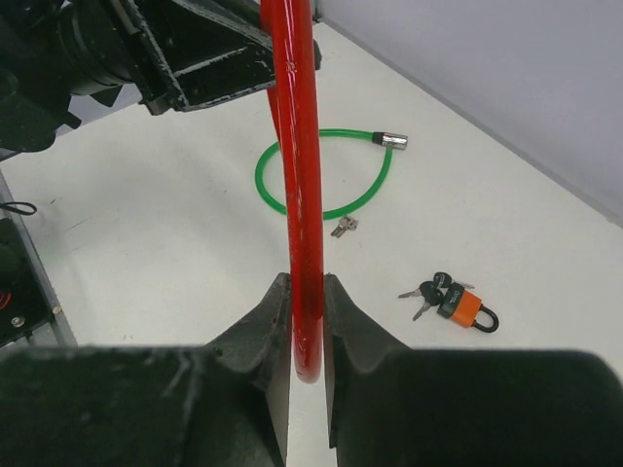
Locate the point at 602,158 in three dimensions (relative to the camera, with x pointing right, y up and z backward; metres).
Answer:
(0.431, 0.116, -0.558)

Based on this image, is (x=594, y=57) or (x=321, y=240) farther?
(x=594, y=57)

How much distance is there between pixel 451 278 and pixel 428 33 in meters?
0.457

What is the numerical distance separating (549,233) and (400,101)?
347 mm

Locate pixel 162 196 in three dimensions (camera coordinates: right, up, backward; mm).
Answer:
(-235, 63, -589)

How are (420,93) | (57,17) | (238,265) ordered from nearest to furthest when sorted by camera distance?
(57,17), (238,265), (420,93)

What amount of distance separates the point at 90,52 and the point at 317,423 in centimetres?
40.2

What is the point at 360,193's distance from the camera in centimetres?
59.3

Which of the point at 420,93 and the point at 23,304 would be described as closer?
the point at 23,304

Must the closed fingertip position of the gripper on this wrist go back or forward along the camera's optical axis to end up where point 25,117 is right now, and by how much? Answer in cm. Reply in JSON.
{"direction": "forward", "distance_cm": 12.3}

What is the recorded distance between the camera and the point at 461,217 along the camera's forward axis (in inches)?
22.36

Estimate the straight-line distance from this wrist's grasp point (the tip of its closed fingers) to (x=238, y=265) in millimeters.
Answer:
390

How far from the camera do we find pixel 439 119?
0.684 m

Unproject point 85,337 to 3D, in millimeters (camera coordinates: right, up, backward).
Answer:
(-286, -127, -472)

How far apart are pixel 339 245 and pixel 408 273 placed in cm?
10.3

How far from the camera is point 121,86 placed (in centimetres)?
28.4

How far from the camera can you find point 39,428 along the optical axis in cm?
3.0

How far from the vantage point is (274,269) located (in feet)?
1.712

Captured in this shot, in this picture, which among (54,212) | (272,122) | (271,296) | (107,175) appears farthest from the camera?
(272,122)

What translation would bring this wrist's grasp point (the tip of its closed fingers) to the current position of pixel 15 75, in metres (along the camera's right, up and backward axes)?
(-0.199, 0.126, -0.104)

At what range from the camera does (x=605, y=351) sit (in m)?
0.461

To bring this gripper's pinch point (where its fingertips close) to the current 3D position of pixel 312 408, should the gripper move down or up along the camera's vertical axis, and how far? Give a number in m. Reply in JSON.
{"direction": "down", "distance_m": 0.178}

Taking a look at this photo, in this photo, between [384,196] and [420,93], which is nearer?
[384,196]

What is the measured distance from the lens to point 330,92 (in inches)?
28.43

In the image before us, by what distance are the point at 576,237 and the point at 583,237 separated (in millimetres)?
10

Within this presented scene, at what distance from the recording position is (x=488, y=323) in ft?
1.571

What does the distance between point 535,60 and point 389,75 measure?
0.887ft
